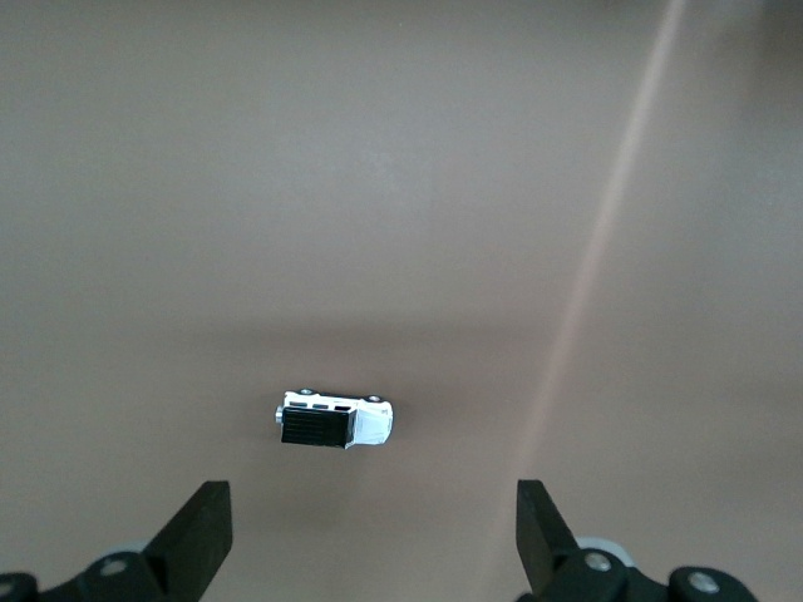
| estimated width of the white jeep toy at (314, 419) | 5.8 centimeters |
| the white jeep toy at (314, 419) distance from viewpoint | 53.9 centimeters |
